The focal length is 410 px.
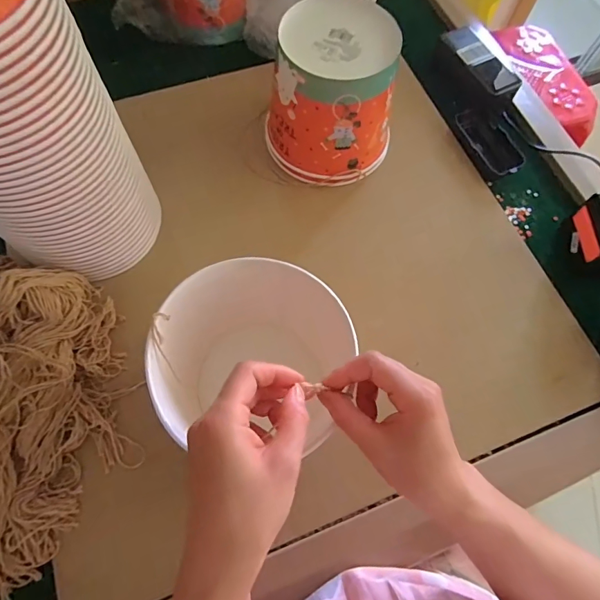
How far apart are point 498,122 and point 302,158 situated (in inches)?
11.31

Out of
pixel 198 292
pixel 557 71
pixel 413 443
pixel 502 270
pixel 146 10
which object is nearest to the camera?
pixel 413 443

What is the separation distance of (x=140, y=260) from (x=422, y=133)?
403mm

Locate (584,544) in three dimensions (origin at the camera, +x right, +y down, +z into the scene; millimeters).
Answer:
(736, 631, 1069)

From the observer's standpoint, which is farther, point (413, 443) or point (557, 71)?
point (557, 71)

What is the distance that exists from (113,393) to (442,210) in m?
0.432

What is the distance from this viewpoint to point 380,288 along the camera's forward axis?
0.483 m

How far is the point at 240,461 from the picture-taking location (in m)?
0.225

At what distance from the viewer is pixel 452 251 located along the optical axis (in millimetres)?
487

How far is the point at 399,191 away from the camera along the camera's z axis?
519 millimetres

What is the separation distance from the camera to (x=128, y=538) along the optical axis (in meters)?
0.395

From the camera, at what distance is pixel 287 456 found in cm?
23.7

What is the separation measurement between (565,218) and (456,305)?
204mm

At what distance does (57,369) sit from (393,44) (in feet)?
1.555

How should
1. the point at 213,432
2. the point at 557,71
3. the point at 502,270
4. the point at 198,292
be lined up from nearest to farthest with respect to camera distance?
the point at 213,432 → the point at 198,292 → the point at 502,270 → the point at 557,71

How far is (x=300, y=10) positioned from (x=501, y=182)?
32.7 centimetres

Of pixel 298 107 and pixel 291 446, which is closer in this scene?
pixel 291 446

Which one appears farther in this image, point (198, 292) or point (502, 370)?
point (502, 370)

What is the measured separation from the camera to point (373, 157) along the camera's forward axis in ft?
1.699

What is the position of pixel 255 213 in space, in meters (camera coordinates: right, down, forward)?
(-0.056, -0.109, 0.523)

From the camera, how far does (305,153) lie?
49.4 cm

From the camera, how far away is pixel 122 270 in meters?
0.484

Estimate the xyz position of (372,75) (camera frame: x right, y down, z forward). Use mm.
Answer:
(75, -230, 423)
